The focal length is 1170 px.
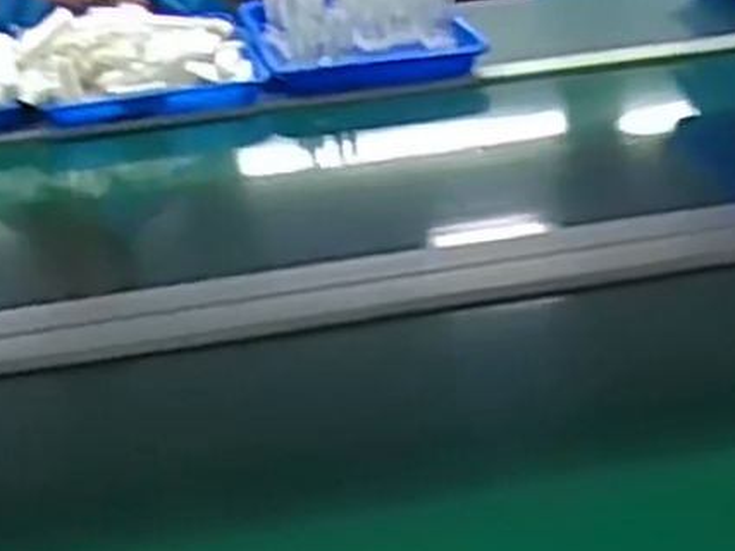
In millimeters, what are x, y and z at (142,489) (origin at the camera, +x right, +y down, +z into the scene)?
(-380, 361, 1953)

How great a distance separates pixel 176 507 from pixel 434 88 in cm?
95.4

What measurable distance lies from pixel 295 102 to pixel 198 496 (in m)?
0.896

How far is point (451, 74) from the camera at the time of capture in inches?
53.83

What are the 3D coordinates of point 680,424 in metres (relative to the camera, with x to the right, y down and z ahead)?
(0.559, 0.266, 2.105)

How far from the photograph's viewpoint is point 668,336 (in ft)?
6.630

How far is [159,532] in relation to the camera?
2.001m

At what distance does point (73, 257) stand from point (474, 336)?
2.304ft

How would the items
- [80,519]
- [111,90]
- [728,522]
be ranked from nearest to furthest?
[111,90], [728,522], [80,519]

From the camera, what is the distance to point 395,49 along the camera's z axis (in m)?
1.435

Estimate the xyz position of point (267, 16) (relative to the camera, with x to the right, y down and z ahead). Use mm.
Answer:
(-124, -321, 1469)

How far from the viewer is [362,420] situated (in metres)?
2.055

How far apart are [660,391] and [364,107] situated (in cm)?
96.7

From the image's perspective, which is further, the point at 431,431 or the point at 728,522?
the point at 431,431

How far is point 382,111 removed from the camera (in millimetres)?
1346

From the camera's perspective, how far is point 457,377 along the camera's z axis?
6.841ft

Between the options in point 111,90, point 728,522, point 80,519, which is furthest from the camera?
point 80,519

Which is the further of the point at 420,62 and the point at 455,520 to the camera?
the point at 455,520

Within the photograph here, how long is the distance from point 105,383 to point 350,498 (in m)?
0.461

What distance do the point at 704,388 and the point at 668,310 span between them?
0.542 feet

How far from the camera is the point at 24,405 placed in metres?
1.822

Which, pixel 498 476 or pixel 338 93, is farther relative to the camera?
pixel 498 476

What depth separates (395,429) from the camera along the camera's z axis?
81.40 inches
